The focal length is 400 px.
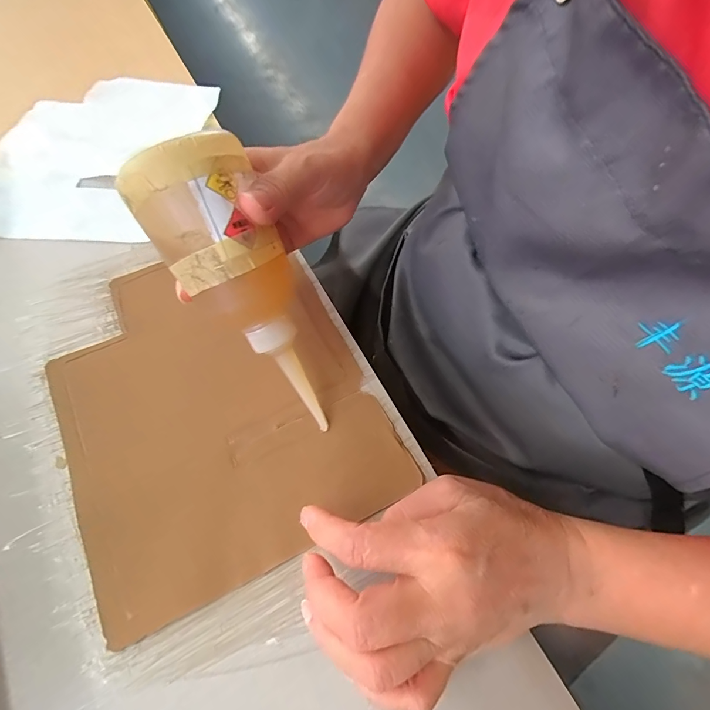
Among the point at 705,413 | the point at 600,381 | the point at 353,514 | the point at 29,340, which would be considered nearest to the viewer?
the point at 705,413

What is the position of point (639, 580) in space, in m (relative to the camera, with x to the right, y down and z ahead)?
(0.141, 0.112, 0.200)

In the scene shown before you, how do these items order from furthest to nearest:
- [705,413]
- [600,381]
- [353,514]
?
[353,514]
[600,381]
[705,413]

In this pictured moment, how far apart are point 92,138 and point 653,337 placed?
526 mm

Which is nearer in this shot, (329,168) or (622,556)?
(622,556)

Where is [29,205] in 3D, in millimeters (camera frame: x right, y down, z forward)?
(-294, -135, 365)

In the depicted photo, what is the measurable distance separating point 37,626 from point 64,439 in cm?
10.3

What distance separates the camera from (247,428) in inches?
10.66

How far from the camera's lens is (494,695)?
20.9 cm

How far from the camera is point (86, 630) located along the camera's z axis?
215 millimetres

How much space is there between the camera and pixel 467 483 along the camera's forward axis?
0.223m

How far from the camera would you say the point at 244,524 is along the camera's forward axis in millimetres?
243

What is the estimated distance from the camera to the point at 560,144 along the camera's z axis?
181mm

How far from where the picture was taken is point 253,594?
0.227 metres

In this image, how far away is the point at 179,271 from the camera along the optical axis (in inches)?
8.27

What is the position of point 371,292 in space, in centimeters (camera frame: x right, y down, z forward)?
(1.8, -6.9, 44.3)

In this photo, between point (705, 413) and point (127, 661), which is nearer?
point (705, 413)

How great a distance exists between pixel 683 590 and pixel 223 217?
0.287 meters

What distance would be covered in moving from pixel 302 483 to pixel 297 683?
0.329ft

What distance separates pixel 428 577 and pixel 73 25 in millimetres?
765

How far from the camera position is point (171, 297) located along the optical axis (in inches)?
12.13

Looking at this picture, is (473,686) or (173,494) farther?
(173,494)

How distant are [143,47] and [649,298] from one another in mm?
811
